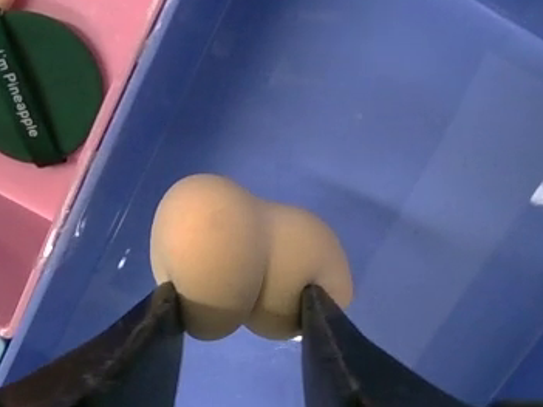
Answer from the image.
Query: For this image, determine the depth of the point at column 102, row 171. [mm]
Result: 150 millimeters
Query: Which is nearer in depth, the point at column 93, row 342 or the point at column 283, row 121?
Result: the point at column 93, row 342
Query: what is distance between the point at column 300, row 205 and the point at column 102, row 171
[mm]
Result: 86 millimeters
